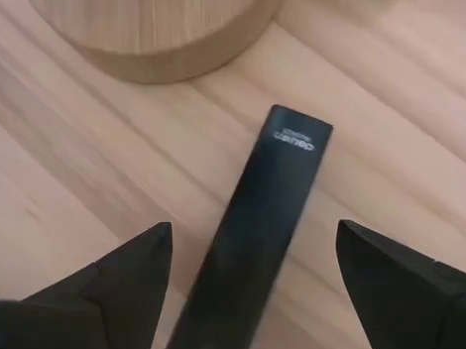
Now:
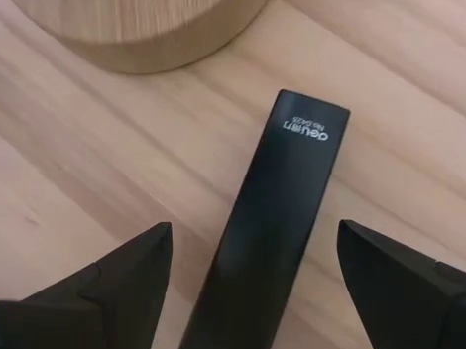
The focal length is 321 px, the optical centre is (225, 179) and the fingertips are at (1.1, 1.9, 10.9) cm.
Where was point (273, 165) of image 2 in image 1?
[265, 167]
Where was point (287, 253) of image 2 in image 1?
[272, 251]
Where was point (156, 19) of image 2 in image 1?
[171, 35]
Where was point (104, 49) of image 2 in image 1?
[122, 59]
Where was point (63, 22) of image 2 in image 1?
[86, 33]
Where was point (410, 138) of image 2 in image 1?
[385, 153]
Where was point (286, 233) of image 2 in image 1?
[272, 233]
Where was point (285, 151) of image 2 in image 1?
[275, 158]
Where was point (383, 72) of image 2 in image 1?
[364, 95]
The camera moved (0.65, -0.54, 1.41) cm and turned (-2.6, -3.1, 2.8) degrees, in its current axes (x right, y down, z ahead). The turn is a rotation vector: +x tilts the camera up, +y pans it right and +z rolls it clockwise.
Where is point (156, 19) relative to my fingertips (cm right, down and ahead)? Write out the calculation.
Same point in image 1: (171, 35)
Lens distortion: small
With the camera's turn undone = (171, 35) rotated by (2.6, 3.1, -2.8) degrees = (180, 21)
Disparity in x = 180 - 156 = 24 px
Pixels from centre = 180 - 225 = -45 px
Depth = (focal length * move right - pixels from centre * move ahead) / disparity = (321 * 0.65 - (-45) * 1.41) / 24 = (208.65 - (-63.45)) / 24 = 272.1 / 24 = 11.3 cm
Right of the camera = (x - centre x) * depth / focal length = (156 - 225) * 11.3 / 321 = -2.4 cm
Down from the camera = (y - centre y) * depth / focal length = (19 - 179) * 11.3 / 321 = -5.6 cm
From the fingertips = (right, down, depth) - fingertips = (-2.4, -5.6, 11.3) - (1.1, 1.9, 10.9) = (-3.5, -7.5, 0.4) cm
Between the fingers? no
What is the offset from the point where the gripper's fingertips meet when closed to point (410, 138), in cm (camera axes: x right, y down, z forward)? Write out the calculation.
Same point in image 1: (385, 153)
Lens distortion: small
With the camera's turn undone = (385, 153) rotated by (2.6, 3.1, -2.8) degrees = (406, 129)
Disparity in y = 129 - 138 = -9 px, too small to triangulate
Depth ≈ 13.7 cm
Right of the camera = (x - centre x) * depth / focal length = (410 - 225) * 13.7 / 321 = 7.9 cm
Down from the camera = (y - centre y) * depth / focal length = (138 - 179) * 13.7 / 321 = -1.7 cm
From the fingertips = (right, down, depth) - fingertips = (7.9, -1.7, 13.7) - (1.1, 1.9, 10.9) = (6.8, -3.6, 2.8) cm
Between the fingers? no
